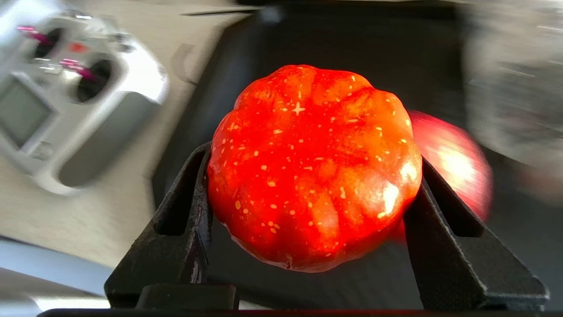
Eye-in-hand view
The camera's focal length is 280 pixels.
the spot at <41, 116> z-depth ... 27.4 centimetres
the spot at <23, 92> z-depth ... 29.4 centimetres
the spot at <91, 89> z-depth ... 27.6 centimetres
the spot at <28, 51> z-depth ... 31.7 centimetres
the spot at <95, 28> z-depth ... 30.3 centimetres
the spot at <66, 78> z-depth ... 28.5 centimetres
